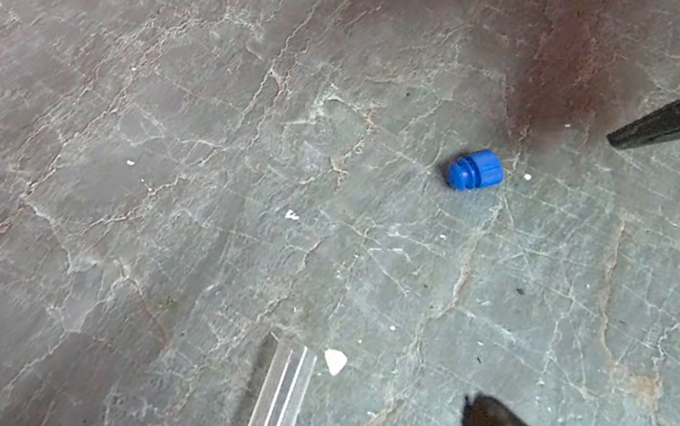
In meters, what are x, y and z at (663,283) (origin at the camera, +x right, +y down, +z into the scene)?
(0.128, 0.023, 0.297)

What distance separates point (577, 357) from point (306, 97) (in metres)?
0.151

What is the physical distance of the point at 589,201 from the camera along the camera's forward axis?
30.8 centimetres

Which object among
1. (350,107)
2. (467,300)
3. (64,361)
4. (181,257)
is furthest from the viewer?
(350,107)

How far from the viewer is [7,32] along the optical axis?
0.279 metres

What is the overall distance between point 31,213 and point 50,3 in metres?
0.126

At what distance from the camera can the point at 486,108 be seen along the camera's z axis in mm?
320

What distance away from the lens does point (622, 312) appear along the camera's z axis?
0.288 m

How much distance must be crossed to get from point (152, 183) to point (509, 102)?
0.186 m

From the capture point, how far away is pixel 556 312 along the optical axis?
0.923ft

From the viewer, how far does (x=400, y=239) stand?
0.280 meters

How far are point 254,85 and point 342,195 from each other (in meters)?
0.071

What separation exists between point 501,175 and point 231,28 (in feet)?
0.496

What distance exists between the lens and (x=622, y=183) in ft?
1.034

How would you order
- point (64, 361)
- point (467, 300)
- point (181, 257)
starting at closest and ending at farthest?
1. point (64, 361)
2. point (181, 257)
3. point (467, 300)

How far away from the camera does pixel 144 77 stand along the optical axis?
0.286 meters

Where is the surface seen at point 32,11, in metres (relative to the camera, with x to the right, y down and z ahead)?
(-0.174, -0.106, 0.288)

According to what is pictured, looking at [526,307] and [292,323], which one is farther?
[526,307]

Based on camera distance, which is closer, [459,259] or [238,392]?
[238,392]

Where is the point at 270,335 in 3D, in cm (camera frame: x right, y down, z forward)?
(-3.1, 4.6, 25.0)

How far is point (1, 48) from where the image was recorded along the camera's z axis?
274 mm

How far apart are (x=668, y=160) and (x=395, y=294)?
0.498 ft

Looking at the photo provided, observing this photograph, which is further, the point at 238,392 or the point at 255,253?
the point at 255,253
